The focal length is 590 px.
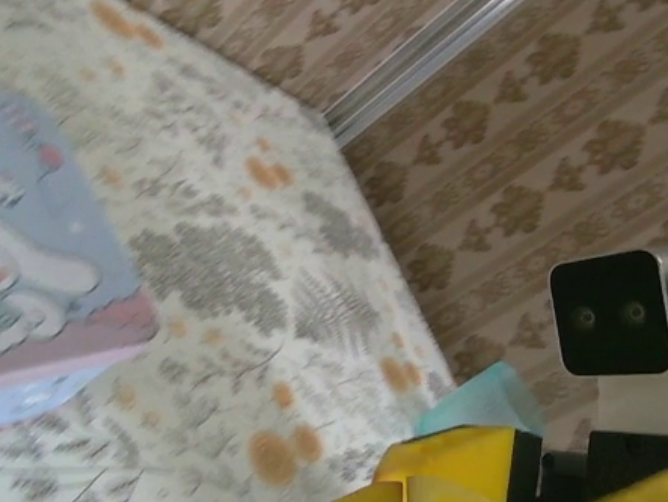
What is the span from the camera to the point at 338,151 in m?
0.814

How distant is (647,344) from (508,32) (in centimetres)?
68.1

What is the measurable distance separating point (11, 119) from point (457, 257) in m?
0.576

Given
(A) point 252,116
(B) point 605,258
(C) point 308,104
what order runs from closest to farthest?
(B) point 605,258
(A) point 252,116
(C) point 308,104

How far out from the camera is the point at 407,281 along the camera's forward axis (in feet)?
2.610

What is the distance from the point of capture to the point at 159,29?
611 millimetres

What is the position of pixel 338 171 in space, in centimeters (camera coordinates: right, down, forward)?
(0.8, -10.2, 77.3)

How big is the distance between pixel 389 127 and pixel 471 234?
0.204m

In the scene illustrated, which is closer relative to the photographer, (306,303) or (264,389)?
(264,389)

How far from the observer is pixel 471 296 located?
2.433ft

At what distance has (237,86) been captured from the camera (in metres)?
0.675

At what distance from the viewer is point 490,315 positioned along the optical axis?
0.723 metres

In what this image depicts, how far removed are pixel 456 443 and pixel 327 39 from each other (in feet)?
2.176

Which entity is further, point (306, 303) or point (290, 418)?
point (306, 303)

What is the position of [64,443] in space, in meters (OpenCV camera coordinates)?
(-0.127, 0.092, 0.285)

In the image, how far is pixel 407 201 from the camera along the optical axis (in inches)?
32.08

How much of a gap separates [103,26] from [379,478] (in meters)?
0.499

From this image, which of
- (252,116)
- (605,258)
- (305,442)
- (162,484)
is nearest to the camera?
(605,258)

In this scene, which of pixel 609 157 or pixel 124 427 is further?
pixel 609 157

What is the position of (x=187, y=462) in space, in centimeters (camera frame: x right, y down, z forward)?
(-8.2, 11.9, 33.1)

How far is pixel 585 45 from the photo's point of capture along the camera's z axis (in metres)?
0.705

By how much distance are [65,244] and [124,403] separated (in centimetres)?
10.8

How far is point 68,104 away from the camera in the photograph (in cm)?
43.7
